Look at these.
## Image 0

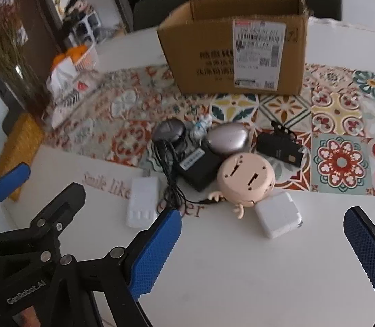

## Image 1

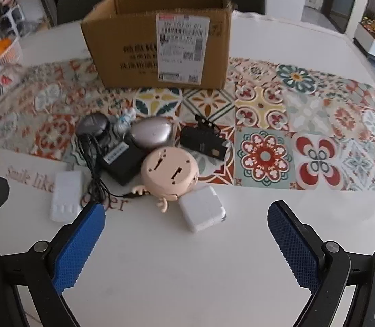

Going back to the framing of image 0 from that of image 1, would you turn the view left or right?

Left

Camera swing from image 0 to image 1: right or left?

Right

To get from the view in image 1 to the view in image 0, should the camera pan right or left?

Left

